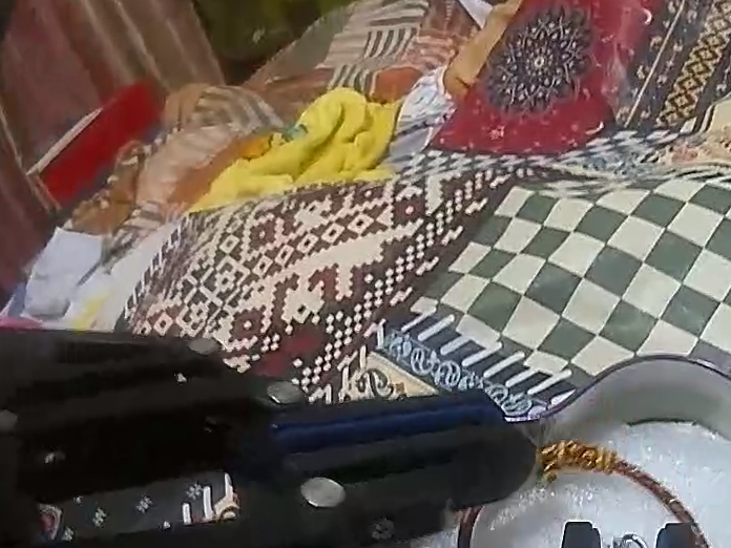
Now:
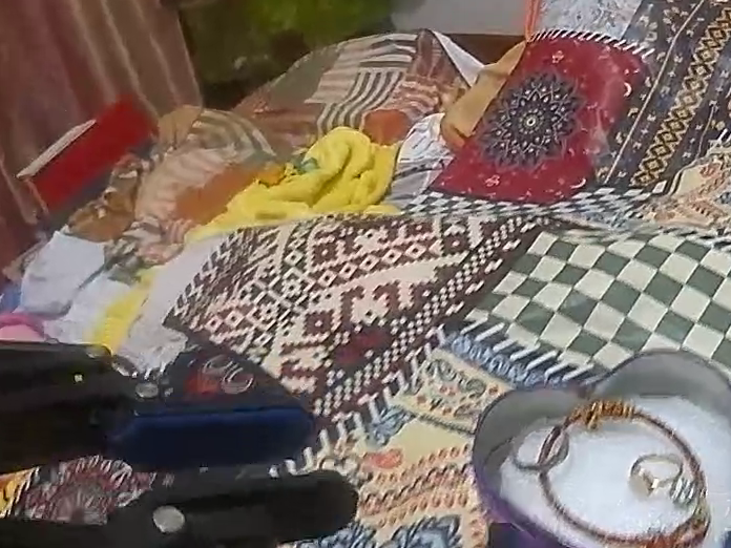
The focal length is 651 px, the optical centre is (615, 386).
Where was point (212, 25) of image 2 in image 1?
[224, 1]
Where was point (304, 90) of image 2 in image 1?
[314, 56]
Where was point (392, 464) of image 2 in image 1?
hidden
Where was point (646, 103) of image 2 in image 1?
[670, 31]
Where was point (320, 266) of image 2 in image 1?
[257, 251]
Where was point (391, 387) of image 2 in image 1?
hidden
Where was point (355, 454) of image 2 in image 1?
hidden
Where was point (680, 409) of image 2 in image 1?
[687, 445]
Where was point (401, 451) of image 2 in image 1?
hidden
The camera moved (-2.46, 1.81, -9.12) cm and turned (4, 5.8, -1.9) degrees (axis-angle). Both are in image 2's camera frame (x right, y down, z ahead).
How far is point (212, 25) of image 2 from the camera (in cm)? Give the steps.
Match in image 1: (224, 1)
Lens distortion: too large to triangulate
Depth by eye ≈ 126.9 cm
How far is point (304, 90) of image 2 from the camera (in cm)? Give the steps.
Match in image 1: (314, 56)
Lens distortion: too large to triangulate
Depth by eye ≈ 100.1 cm
